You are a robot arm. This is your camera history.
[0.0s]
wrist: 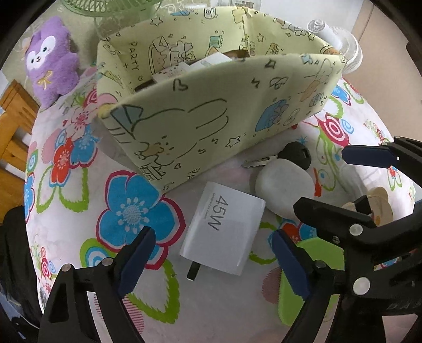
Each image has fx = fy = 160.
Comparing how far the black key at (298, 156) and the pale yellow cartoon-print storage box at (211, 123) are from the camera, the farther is the black key.
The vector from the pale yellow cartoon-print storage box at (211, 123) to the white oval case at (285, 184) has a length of 3.1 inches.
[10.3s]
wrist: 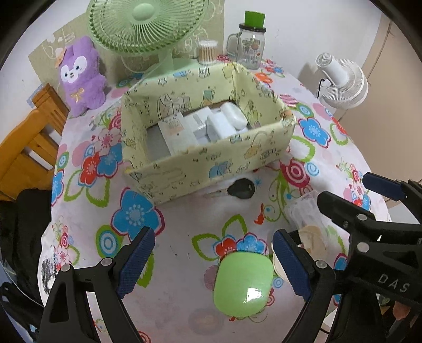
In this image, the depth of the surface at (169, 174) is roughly 6.0 inches.
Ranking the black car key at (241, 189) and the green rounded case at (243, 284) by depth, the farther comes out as the black car key.
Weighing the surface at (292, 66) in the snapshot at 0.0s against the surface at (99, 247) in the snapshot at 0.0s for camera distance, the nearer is the surface at (292, 66) in the snapshot at 0.0s.
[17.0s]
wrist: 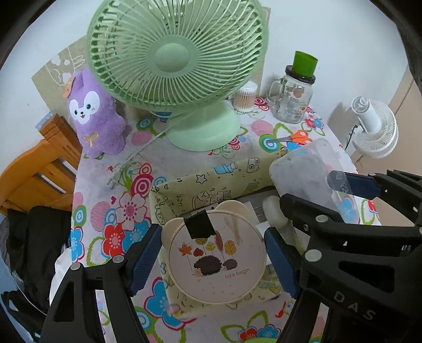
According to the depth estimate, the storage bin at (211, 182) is 7.7 inches from the camera.
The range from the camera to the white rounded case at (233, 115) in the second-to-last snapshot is 9.3 inches.
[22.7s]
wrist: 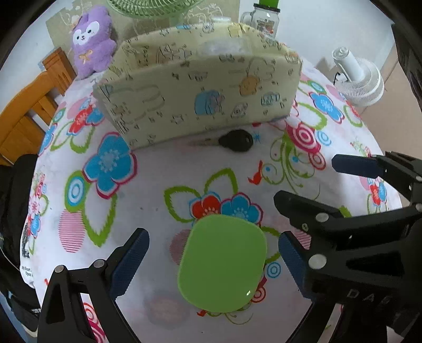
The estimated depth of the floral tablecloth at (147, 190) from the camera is 6.3 inches.
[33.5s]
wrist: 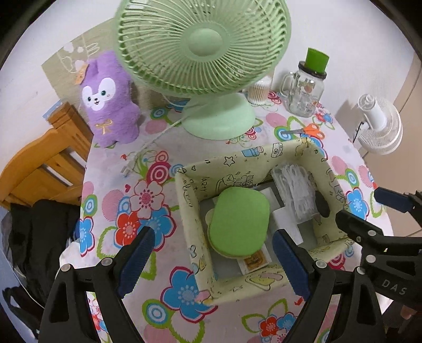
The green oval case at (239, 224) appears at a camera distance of 7.8 inches.
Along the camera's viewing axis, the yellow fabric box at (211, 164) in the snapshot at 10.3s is 6.5 inches out.
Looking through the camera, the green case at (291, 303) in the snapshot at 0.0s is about 3.9 inches away.
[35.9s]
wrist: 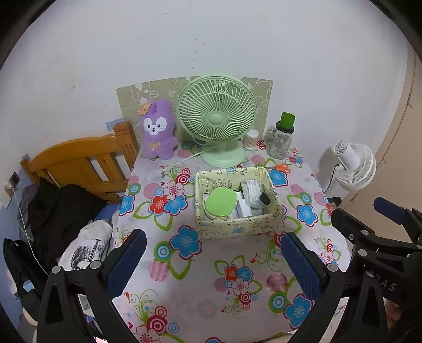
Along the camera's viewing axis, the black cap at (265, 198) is 15.6 inches out.
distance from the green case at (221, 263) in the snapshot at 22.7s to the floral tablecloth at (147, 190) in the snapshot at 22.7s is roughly 4.0 inches
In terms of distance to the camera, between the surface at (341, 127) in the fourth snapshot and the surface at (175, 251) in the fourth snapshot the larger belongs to the surface at (341, 127) in the fourth snapshot.
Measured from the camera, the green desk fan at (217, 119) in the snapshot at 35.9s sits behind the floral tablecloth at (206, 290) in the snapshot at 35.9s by 2.9 inches.
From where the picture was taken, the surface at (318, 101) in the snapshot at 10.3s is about 13.1 inches away.
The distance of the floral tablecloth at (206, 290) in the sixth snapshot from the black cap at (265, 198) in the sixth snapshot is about 10.6 inches.
